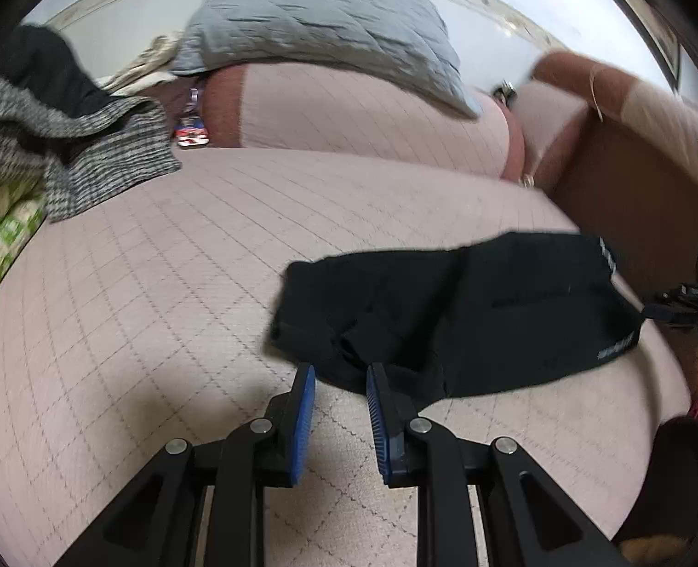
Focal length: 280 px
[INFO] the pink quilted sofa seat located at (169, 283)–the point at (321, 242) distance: 6.0 inches
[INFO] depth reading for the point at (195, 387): 5.9 inches
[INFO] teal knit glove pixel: Not found
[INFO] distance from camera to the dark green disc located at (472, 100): Not in frame
